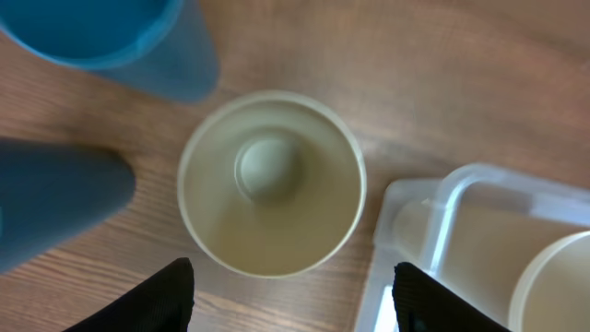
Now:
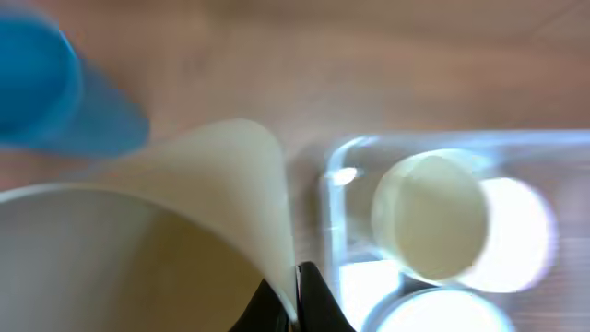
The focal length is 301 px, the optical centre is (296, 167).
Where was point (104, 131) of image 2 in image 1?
[180, 86]
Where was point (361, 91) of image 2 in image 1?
[451, 109]
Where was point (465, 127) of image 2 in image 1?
[549, 179]
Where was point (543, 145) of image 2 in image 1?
out of view
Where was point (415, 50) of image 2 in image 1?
[523, 79]
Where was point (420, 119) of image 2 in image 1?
[504, 157]
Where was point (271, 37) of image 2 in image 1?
[371, 22]
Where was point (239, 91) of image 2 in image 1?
[320, 74]
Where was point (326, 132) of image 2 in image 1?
[400, 143]
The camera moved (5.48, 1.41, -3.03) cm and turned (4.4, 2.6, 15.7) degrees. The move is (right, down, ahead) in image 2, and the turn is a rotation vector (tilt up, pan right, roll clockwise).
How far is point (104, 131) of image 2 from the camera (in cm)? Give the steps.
Same point in image 1: (180, 86)
Lens distortion: small
With the camera's turn undone = (180, 86) rotated by (-4.4, -2.6, -15.7) degrees = (151, 145)
Shift in x = 151 - 104 = 47 px
Pixels from centre = 151 - 296 = -145 px
Depth = (focal length · move right - pixels from centre · move ahead) / shift = (301 · 5.48 - (-145) · (-3.03)) / 47 = (1649.48 - 439.35) / 47 = 1210.13 / 47 = 25.7 cm
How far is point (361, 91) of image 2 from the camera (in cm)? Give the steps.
Same point in image 1: (451, 109)
Lens distortion: small
With the camera's turn undone = (451, 109) rotated by (-4.4, -2.6, -15.7) degrees = (414, 97)
Shift in x = 414 - 361 = 53 px
Pixels from centre = 414 - 296 = 118 px
Depth = (focal length · move right - pixels from centre · move ahead) / shift = (301 · 5.48 - 118 · (-3.03)) / 53 = (1649.48 - (-357.54)) / 53 = 2007.02 / 53 = 37.9 cm
